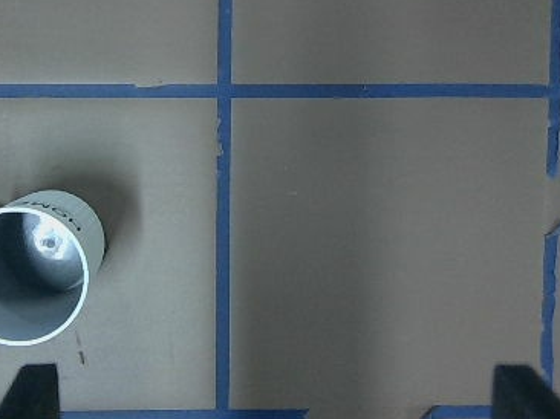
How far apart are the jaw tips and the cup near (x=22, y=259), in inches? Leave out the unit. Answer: 15.3
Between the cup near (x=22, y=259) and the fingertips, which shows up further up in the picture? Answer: the cup near (x=22, y=259)
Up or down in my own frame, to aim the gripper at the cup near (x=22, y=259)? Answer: down
